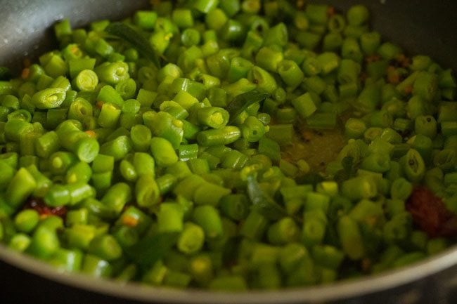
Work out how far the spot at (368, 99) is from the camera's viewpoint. Around 16.7 in.
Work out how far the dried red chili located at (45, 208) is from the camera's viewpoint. Around 14.0 in.
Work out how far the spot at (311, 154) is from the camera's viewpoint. Around 16.2 in.
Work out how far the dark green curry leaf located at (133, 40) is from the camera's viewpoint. Around 17.1 in.
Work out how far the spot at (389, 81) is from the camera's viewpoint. Around 17.1 in.
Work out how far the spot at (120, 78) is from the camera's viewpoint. Around 16.4 in.
